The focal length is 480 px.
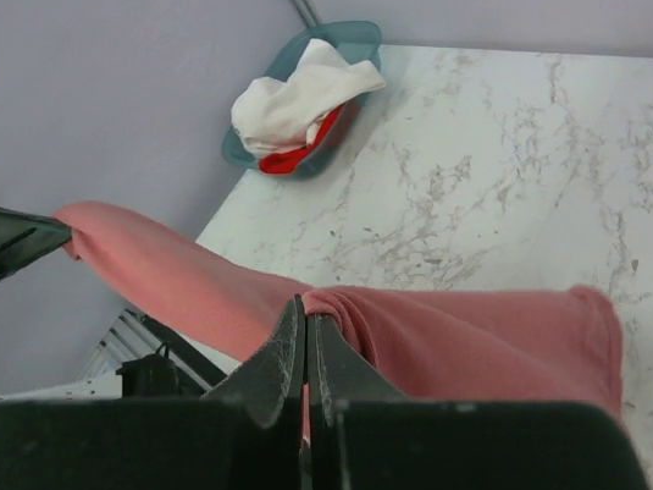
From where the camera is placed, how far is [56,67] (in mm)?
719

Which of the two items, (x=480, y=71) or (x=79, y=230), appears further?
(x=480, y=71)

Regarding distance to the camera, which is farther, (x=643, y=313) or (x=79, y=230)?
(x=643, y=313)

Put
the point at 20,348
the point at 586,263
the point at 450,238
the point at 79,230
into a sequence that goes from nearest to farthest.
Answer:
the point at 79,230
the point at 586,263
the point at 450,238
the point at 20,348

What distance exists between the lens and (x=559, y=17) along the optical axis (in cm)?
71.4

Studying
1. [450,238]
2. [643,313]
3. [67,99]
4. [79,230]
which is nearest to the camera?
[79,230]

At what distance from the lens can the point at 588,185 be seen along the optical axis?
62.9 centimetres

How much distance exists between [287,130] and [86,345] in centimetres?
56.3

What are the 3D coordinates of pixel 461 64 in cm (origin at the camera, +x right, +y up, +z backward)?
(24.0, 32.0, -84.8)

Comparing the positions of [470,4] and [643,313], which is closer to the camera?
[643,313]

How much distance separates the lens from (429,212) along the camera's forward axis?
0.723 m

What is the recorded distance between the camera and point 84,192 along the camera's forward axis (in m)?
0.811

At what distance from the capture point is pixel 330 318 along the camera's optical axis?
0.124m

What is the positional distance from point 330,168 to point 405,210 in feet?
0.631

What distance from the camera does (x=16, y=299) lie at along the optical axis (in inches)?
30.91

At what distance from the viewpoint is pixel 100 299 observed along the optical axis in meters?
0.897

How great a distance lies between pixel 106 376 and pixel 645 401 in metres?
0.633

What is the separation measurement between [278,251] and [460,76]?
0.439m

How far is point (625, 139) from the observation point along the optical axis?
0.637 metres

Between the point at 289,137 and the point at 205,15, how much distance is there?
0.285 meters

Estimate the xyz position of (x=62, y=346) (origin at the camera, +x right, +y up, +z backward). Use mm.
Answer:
(-491, -189, -871)

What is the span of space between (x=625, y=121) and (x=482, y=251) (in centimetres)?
26.1

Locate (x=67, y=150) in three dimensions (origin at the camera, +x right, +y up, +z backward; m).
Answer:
(-0.426, 0.155, -0.768)
